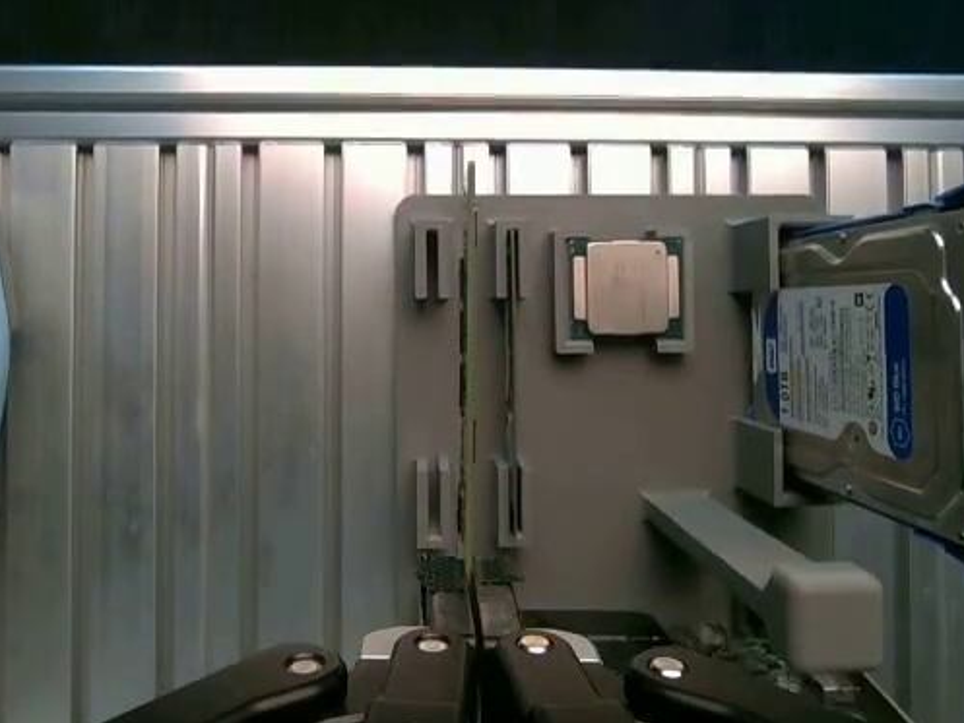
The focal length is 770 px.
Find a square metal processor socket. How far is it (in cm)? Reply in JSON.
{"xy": [629, 272], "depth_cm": 34.9}
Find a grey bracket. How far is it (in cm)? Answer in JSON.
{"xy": [823, 611], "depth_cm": 22.4}
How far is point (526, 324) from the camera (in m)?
0.36
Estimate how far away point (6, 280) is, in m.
0.33
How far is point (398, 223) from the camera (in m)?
0.36
